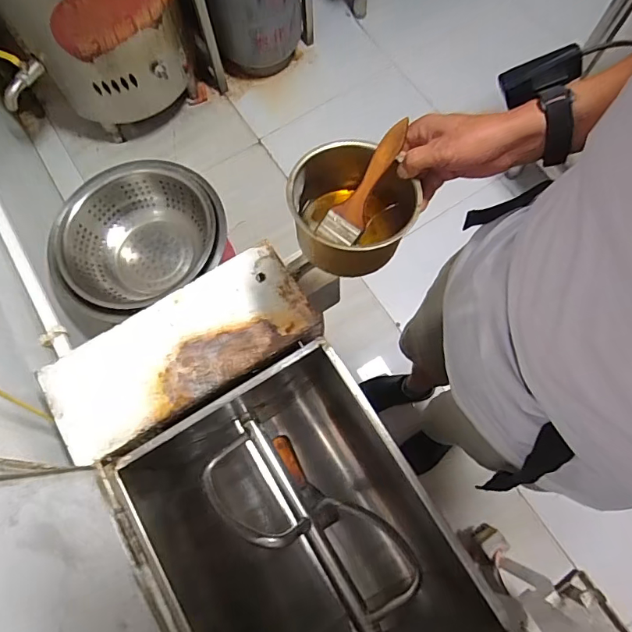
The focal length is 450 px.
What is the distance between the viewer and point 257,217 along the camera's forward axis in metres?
1.56

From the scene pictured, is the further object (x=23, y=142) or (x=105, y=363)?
(x=23, y=142)

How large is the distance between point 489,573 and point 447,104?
1.73 meters

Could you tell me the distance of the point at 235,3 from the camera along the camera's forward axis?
137.3cm

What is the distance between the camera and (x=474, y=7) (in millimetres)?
1834

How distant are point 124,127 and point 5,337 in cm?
113.8

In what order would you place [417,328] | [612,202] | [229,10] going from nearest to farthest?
[612,202], [417,328], [229,10]

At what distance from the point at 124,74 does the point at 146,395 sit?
1178 millimetres

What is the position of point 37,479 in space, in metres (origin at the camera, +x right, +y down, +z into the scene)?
(-0.274, 0.160, 0.445)

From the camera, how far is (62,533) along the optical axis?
1.438 feet

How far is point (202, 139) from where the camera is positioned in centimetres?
161.9

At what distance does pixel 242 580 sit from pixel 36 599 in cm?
54.4

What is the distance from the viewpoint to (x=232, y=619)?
787mm

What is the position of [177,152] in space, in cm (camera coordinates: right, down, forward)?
(-48.1, -56.8, 156.8)

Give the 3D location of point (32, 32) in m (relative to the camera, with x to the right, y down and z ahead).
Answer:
(-0.740, -0.740, 1.172)

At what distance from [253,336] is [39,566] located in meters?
0.33

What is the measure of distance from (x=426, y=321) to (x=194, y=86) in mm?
1415

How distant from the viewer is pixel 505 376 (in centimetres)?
42.4

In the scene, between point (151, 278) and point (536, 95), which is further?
point (151, 278)

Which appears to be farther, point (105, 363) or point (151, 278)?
point (151, 278)

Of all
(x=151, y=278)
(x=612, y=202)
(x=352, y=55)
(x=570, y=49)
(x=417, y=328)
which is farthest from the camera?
(x=352, y=55)

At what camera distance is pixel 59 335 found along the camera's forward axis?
2.545 ft

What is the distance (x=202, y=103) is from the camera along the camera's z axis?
1691mm
